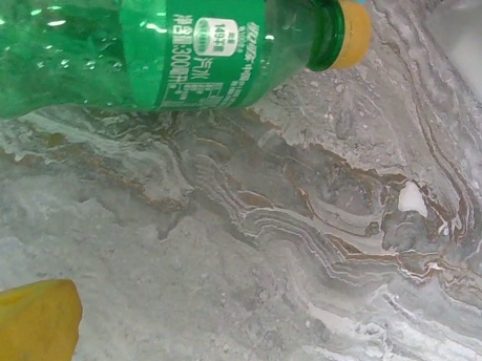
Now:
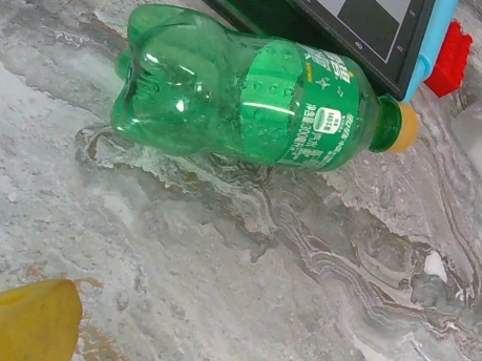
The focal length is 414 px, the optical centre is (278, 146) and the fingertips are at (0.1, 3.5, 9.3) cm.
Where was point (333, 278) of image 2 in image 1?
[278, 239]
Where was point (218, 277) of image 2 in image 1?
[112, 267]
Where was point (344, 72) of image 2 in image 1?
out of view
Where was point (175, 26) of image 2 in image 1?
out of view
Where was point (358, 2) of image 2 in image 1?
out of view
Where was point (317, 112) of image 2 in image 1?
[196, 27]
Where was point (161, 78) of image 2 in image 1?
out of view
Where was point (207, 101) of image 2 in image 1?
out of view
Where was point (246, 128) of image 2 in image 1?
[86, 64]
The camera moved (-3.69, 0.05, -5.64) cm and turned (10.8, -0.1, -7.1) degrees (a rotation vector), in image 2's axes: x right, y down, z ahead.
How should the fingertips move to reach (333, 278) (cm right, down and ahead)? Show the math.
In image 1: (278, 239)
Lens distortion: small
Corrected for the turn = (278, 239) rotated by (-10.8, 0.1, 7.1) degrees = (261, 325)
Disparity in x = 261 - 333 = -72 px
Pixels from centre = 261 - 278 = -17 px
Depth = (focal length * move right - pixels from centre * move ahead) / disparity = (414 * (-3.69) - (-17) * (-5.64)) / (-72) = (-1527.66 - 95.88) / (-72) = -1623.54 / (-72) = 22.5 cm
Right of the camera = (x - centre x) * depth / focal length = (333 - 278) * 22.5 / 414 = 3.0 cm
Down from the camera = (y - centre y) * depth / focal length = (278 - 146) * 22.5 / 414 = 7.2 cm
From the fingertips = (right, down, depth) - fingertips = (3.0, 7.2, 22.5) - (0.1, 3.5, 9.3) = (2.9, 3.7, 13.2) cm
Between the fingers? no
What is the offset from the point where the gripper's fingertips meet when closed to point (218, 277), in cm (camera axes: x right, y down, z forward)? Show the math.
In image 1: (112, 267)
Lens distortion: small
Corrected for the turn = (112, 267) rotated by (-10.8, 0.1, 7.1) degrees = (81, 334)
Disparity in x = 81 - 218 = -137 px
Pixels from centre = 81 - 278 = -197 px
Depth = (focal length * move right - pixels from centre * move ahead) / disparity = (414 * (-3.69) - (-197) * (-5.64)) / (-137) = (-1527.66 - 1111.08) / (-137) = -2638.74 / (-137) = 19.3 cm
Right of the camera = (x - centre x) * depth / focal length = (218 - 278) * 19.3 / 414 = -2.8 cm
Down from the camera = (y - centre y) * depth / focal length = (277 - 146) * 19.3 / 414 = 6.1 cm
From the fingertips = (right, down, depth) - fingertips = (-2.8, 6.1, 19.3) - (0.1, 3.5, 9.3) = (-2.9, 2.6, 10.0) cm
Between the fingers? no
